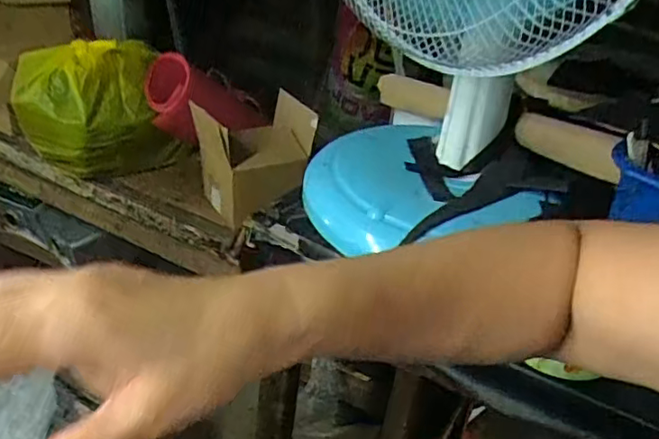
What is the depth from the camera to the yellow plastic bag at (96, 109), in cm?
97.7
